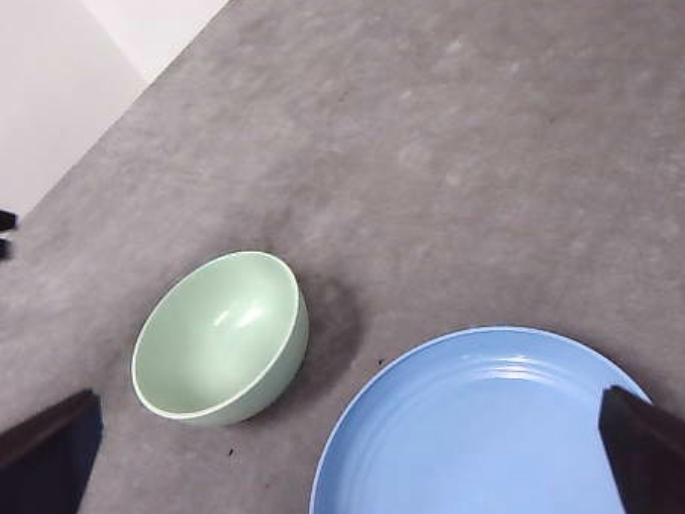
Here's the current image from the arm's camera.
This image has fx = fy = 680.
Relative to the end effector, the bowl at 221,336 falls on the left.
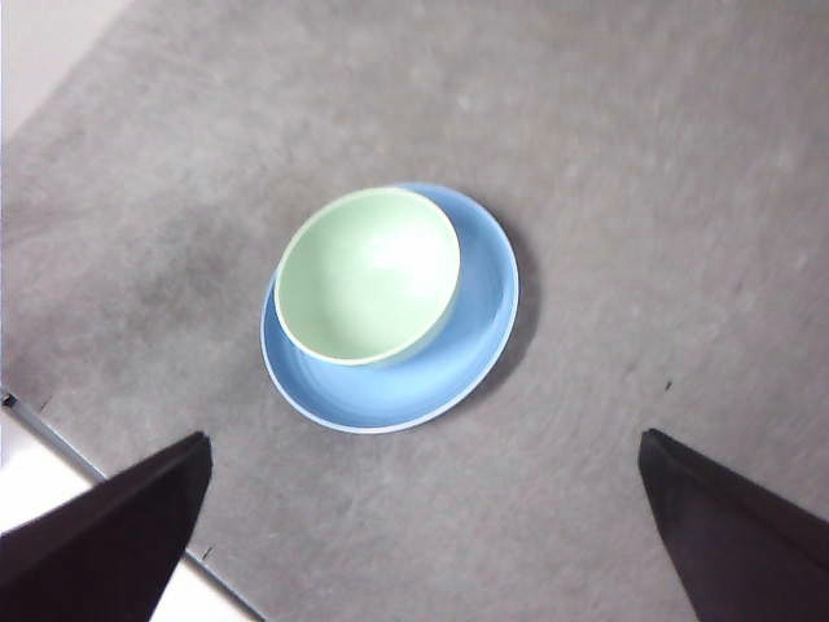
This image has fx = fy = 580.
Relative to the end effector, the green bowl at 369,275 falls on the left.
